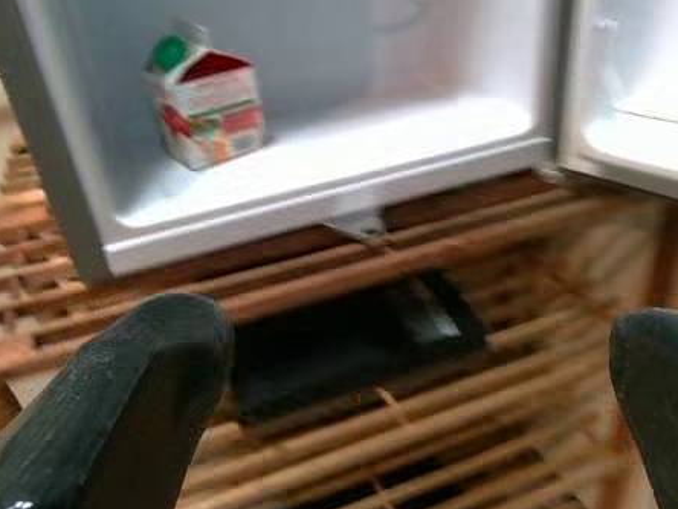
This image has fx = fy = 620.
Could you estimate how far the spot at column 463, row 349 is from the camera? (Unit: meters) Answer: 0.596 m.
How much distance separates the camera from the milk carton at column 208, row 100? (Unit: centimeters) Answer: 48.7 cm.
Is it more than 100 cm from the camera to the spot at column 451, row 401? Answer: No.
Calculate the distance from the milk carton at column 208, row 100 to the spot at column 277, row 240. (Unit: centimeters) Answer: 12.2 cm.
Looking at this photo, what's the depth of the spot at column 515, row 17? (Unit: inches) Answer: 20.0 in.
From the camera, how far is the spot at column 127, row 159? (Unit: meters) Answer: 0.518 m.
